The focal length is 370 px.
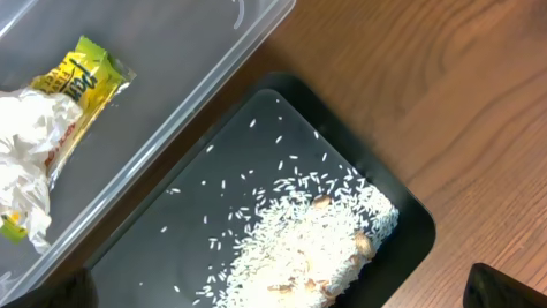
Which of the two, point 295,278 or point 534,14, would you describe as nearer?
point 295,278

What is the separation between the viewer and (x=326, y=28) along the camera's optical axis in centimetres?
29.6

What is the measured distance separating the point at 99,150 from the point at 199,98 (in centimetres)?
8.1

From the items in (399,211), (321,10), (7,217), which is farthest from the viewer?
(399,211)

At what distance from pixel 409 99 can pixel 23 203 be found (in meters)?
0.296

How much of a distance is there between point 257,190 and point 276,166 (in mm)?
25

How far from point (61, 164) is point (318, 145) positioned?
0.189 metres

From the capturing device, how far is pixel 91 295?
0.096 meters

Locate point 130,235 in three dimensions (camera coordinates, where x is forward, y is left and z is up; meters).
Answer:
(0.280, 0.108, -0.062)

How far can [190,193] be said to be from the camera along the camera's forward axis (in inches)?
11.22

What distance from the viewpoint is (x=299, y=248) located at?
30.6cm

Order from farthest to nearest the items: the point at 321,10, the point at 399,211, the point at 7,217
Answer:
the point at 399,211
the point at 321,10
the point at 7,217

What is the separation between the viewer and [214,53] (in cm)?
27.8

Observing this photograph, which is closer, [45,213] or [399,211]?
[45,213]

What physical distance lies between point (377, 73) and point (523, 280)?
0.259m

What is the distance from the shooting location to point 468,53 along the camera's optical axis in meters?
0.325

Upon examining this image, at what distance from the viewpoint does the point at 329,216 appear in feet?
1.014

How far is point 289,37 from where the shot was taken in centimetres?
29.0

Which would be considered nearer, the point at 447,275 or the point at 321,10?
the point at 321,10

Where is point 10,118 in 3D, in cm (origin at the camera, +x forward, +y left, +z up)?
(22.2, 15.7, 2.1)

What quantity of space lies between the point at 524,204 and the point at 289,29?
0.279 meters

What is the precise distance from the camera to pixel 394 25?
1.009 ft

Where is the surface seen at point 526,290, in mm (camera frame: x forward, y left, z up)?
(76, -53, -28)
